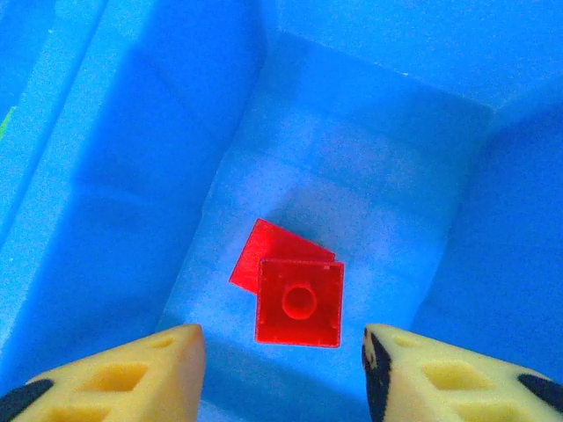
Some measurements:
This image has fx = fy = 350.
[request] To push the blue bin near 390,131 off the nearer of the photo's left and right edges, which side of it do I poke, right or left?
[reply] Left.
[request] With pixel x increasing to the right, is the blue bin near 390,131's x-coordinate minus the image centre's x positive or negative?
[reply] Positive.
